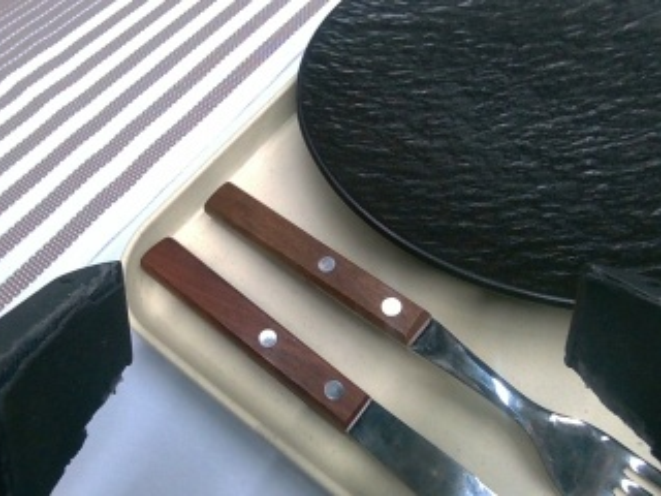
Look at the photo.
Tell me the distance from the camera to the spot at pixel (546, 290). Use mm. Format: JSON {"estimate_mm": 141}
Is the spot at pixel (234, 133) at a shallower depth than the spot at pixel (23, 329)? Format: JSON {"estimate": false}
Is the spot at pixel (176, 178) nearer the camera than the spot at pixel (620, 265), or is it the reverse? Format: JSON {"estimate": "spot at pixel (620, 265)"}
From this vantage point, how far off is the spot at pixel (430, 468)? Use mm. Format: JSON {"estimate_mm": 130}
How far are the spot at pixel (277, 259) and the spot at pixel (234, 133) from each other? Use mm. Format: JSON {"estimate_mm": 68}
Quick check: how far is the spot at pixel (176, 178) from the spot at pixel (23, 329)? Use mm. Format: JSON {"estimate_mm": 154}
